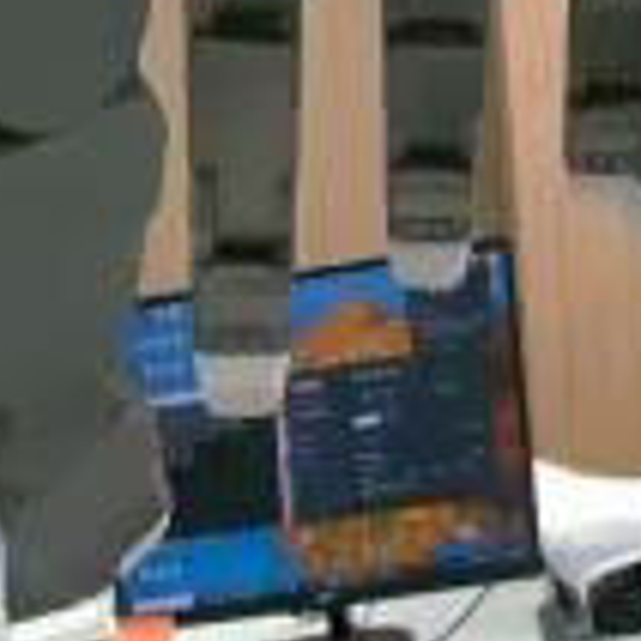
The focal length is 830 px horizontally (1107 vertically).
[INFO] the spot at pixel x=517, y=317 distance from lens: 1039 millimeters.
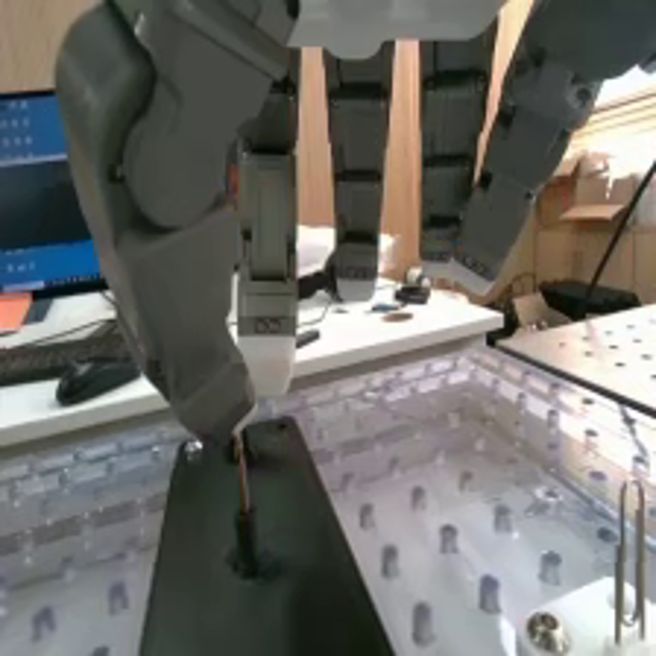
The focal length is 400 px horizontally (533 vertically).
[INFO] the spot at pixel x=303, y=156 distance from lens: 2439 millimeters.
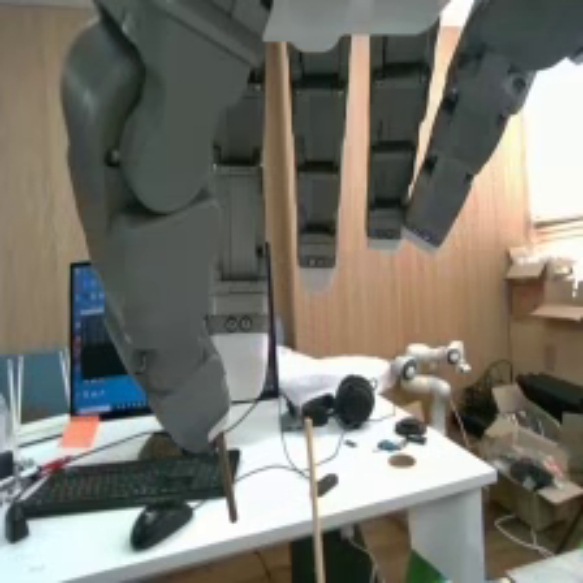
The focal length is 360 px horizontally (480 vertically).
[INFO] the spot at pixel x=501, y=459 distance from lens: 1953 millimeters.
